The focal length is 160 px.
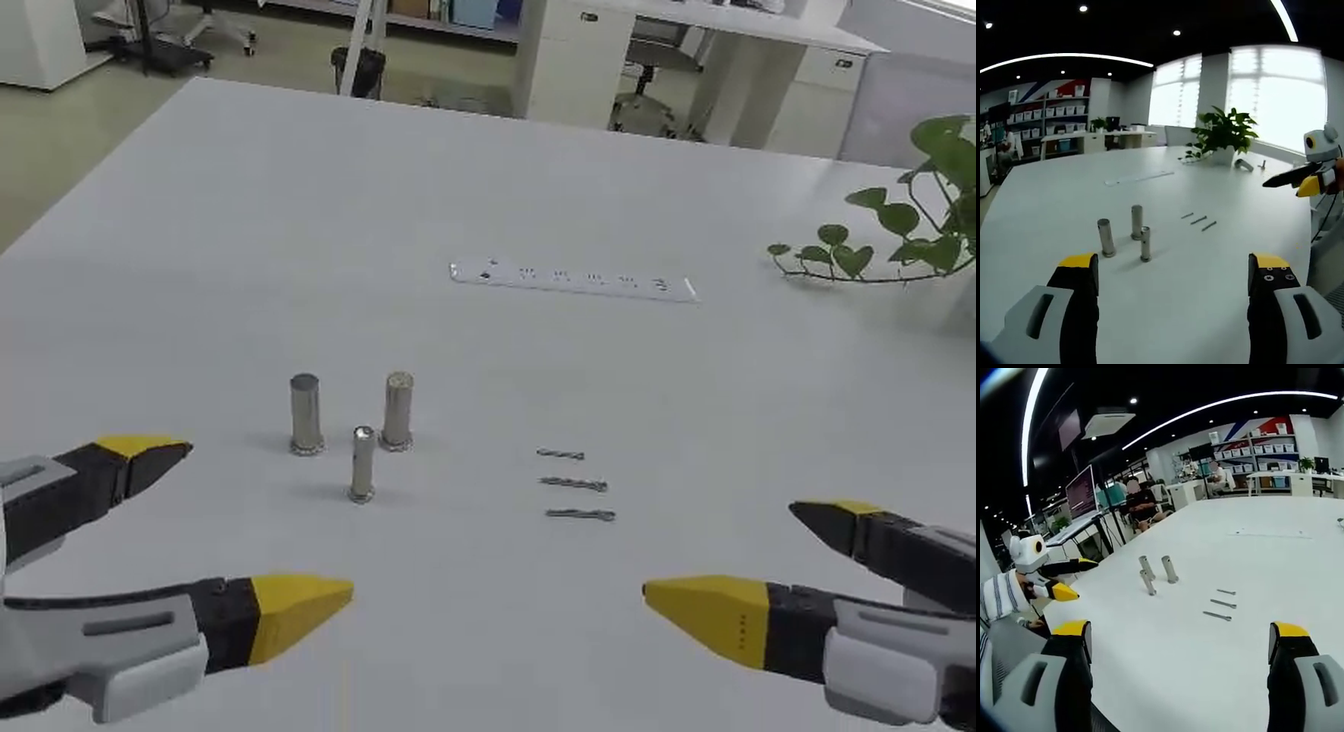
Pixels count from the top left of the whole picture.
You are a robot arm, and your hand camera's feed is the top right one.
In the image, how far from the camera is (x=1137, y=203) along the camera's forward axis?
411 millimetres

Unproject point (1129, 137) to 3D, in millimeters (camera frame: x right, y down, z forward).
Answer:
(-762, -1041, 3620)

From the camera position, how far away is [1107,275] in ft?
0.647

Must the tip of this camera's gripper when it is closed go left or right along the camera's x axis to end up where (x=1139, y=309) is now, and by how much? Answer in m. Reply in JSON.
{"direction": "left", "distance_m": 0.040}

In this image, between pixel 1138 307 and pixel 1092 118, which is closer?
pixel 1138 307

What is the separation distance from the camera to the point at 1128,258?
0.775 feet

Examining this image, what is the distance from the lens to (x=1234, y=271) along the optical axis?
212 millimetres

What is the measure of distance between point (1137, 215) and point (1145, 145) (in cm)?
323.9

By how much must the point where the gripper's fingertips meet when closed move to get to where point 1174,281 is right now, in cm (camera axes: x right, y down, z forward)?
(0.7, 8.3, 8.5)

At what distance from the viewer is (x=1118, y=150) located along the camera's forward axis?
3.600 ft

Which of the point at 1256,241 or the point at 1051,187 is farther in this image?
the point at 1051,187

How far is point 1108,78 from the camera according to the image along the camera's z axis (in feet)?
15.125

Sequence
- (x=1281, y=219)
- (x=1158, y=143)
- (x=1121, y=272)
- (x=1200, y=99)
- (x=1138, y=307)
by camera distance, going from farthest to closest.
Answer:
(x=1158, y=143), (x=1200, y=99), (x=1281, y=219), (x=1121, y=272), (x=1138, y=307)

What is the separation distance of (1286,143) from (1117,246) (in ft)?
8.347

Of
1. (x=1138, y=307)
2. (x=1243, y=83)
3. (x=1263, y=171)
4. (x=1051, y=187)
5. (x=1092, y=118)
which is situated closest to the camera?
(x=1138, y=307)

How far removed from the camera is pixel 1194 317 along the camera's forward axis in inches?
5.58

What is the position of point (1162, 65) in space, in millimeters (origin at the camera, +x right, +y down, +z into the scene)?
(-37, -3247, 3615)

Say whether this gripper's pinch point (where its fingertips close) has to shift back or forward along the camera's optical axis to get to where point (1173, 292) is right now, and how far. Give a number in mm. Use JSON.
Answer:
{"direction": "forward", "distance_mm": 65}

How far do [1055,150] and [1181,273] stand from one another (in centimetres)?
535.5

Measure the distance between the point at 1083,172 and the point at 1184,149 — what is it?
921 millimetres

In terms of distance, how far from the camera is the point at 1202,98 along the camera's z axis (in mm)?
2783

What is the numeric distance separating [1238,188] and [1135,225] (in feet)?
1.499

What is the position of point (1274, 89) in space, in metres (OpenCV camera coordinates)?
(1.704, -1.456, 1.702)

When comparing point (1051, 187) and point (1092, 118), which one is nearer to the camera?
point (1051, 187)

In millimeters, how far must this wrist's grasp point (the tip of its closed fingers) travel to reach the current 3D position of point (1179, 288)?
115

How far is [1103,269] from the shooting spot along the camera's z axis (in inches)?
8.20

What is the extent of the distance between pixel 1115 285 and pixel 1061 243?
0.453ft
